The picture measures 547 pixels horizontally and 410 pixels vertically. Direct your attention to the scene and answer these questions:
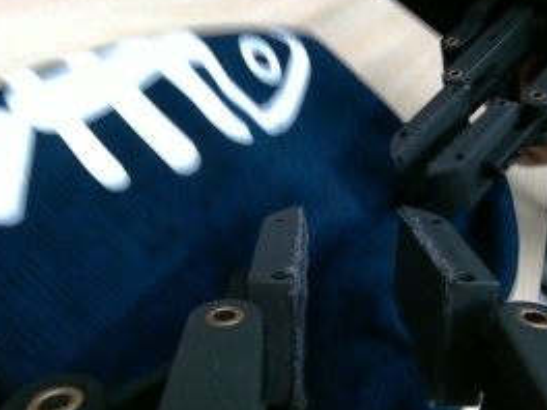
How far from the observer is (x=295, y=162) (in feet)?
0.562

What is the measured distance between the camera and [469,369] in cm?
7.3

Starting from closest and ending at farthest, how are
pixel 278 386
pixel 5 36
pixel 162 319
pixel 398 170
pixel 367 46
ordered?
pixel 278 386 < pixel 162 319 < pixel 398 170 < pixel 5 36 < pixel 367 46

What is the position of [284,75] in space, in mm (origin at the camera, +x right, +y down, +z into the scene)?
(5, -53, 188)

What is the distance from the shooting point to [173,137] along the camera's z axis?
0.147 metres

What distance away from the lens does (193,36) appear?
0.164 m

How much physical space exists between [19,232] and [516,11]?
0.626 feet

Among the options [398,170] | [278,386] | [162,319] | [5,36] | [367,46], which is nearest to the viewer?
[278,386]

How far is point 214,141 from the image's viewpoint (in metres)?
0.155

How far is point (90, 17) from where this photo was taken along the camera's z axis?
0.227m

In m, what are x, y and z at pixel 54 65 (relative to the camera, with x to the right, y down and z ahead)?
(-0.062, -0.040, 0.136)

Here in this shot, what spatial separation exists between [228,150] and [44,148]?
0.056 m

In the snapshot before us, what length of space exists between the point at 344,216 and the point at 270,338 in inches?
4.02

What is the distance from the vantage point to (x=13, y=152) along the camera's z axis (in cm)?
12.0

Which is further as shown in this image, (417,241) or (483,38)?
(483,38)

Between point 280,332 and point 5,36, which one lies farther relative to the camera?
point 5,36

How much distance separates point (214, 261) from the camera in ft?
0.423

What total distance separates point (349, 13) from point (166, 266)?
0.293 metres

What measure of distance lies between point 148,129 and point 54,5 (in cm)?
12.4

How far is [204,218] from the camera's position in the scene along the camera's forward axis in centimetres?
13.4

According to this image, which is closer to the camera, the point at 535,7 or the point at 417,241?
the point at 417,241

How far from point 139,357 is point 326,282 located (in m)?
0.065

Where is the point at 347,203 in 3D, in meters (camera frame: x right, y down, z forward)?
(0.029, 0.000, 0.175)
